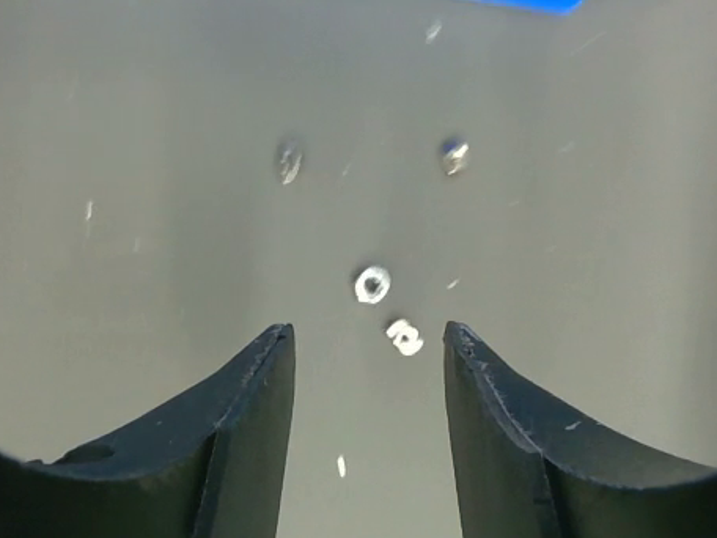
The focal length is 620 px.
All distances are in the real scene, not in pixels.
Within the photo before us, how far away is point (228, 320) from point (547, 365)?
0.142 m

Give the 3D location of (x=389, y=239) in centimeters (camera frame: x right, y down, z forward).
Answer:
(1.3, -1.2, 25.7)

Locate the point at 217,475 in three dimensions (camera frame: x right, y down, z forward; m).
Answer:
(-0.018, 0.026, 0.078)

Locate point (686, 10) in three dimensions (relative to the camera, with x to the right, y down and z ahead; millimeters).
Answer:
(153, -121, 281)

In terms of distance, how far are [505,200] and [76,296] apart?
179mm

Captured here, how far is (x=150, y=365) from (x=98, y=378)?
2.0 cm

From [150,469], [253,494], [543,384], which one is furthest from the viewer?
[543,384]

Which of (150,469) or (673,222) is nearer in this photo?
(150,469)

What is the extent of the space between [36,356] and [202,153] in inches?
3.89

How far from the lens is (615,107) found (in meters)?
0.276

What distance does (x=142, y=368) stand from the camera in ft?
0.785

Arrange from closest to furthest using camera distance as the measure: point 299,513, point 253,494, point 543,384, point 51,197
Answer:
point 253,494
point 51,197
point 299,513
point 543,384

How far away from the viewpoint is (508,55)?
264 millimetres

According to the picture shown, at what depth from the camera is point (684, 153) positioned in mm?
284

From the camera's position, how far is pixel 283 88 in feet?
0.803

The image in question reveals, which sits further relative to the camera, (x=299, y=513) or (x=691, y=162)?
(x=691, y=162)

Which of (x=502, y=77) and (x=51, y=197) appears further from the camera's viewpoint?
(x=502, y=77)

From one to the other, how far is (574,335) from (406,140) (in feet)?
0.382

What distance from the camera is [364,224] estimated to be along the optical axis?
0.835 ft

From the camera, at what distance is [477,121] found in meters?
0.262

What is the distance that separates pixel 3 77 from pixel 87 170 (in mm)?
44

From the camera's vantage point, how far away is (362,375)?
258mm

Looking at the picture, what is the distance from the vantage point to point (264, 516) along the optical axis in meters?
0.112
